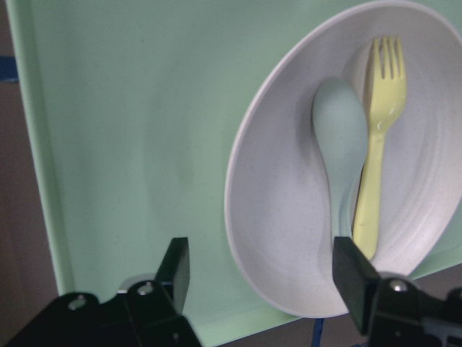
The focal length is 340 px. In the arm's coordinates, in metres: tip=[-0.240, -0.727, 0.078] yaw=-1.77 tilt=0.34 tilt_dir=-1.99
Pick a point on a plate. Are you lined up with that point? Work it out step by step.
Plate: at (276, 193)
Going straight down, the gripper lands at: (234, 220)
Offset right in the picture ≈ 0.034 m
Offset up in the picture ≈ 0.007 m
Picture right, in the arm's axes = (cos(yaw), sin(yaw)) = (cos(-1.77), sin(-1.77)) = (-0.198, -0.980)
Picture up, in the arm's axes = (-sin(yaw), cos(yaw)) = (0.980, -0.198)
Move = offset right × picture right + offset up × picture up = 0.034 × (-0.198, -0.980) + 0.007 × (0.980, -0.198) = (0.000, -0.035) m
Target = tip + move = (-0.240, -0.727) + (0.000, -0.035) = (-0.240, -0.762) m
Length of the move = √(0.000² + (-0.035)²) = 0.035 m
Lined up (within 0.02 m)? 0.035 ≥ 0.02, so no
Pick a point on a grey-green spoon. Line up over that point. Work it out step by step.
Grey-green spoon: at (339, 117)
Going straight down, the gripper lands at: (234, 220)
Offset right in the picture ≈ 0.071 m
Offset up in the picture ≈ 0.055 m
Picture right, in the arm's axes = (cos(yaw), sin(yaw)) = (cos(-1.77), sin(-1.77)) = (-0.198, -0.980)
Picture up, in the arm's axes = (-sin(yaw), cos(yaw)) = (0.980, -0.198)
Move = offset right × picture right + offset up × picture up = 0.071 × (-0.198, -0.980) + 0.055 × (0.980, -0.198) = (0.040, -0.080) m
Target = tip + move = (-0.240, -0.727) + (0.040, -0.080) = (-0.200, -0.807) m
Length of the move = √(0.040² + (-0.080)²) = 0.089 m
Lined up before moving (within 0.02 m)? 0.089 ≥ 0.02, so no
